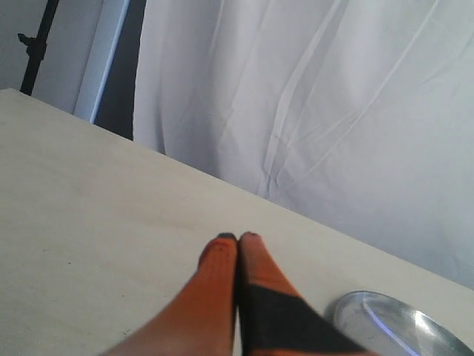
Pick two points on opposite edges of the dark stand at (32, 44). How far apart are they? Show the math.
Actual size ≈ 5.7 cm
Opposite edges: (21, 41), (45, 48)
Size in pixels = √((45 − 21)² + (48 − 41)²) = 25 px
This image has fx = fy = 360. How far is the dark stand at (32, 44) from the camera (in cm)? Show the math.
Depth = focal length × actual size / size in pixels = 360 × 5.7 / 25 = 82.1 cm
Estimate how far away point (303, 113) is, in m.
0.832
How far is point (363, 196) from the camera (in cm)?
88.6
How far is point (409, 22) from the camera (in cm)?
75.7
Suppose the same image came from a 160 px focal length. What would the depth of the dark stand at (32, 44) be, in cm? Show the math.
Depth = focal length × actual size / size in pixels = 160 × 5.7 / 25 = 36.5 cm
